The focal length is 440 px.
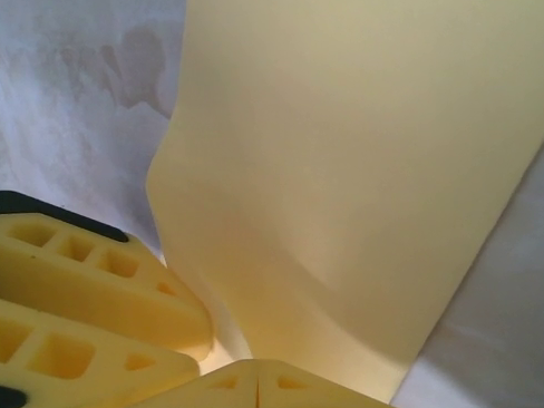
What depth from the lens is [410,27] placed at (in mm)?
79

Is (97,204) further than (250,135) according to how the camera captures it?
Yes

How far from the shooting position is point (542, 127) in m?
0.068

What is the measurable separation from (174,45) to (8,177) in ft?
0.681

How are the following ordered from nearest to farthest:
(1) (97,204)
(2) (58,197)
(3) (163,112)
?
(3) (163,112)
(1) (97,204)
(2) (58,197)

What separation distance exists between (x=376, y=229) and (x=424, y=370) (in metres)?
0.032

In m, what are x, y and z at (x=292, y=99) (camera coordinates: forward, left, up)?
(0.101, -0.005, 0.024)

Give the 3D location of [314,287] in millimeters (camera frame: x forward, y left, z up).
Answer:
(110, -11, -21)

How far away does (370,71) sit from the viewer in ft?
0.283

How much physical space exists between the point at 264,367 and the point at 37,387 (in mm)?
41

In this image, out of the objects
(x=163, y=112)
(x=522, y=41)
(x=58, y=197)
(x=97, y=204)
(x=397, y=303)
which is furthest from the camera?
(x=58, y=197)

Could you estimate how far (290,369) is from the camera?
8.3 centimetres

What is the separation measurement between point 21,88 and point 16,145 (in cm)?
4.3

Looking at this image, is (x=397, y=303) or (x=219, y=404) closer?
(x=219, y=404)

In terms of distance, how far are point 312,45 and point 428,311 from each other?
6.0 cm

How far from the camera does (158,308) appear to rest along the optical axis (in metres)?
0.107

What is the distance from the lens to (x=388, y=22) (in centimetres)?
8.1

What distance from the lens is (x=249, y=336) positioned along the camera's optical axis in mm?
134

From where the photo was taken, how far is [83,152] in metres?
0.187

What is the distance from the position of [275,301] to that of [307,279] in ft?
0.050

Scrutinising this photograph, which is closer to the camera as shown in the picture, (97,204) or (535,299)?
(535,299)

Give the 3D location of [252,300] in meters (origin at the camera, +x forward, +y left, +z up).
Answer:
(0.129, 0.006, -0.029)

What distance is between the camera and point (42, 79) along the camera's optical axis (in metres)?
0.198
